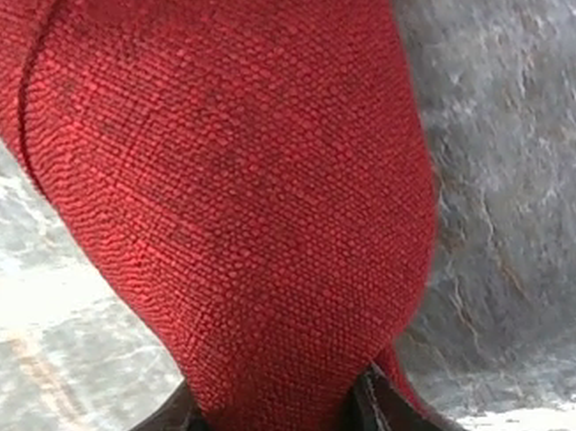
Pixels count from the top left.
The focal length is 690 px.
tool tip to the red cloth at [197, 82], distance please Close to 76 mm.
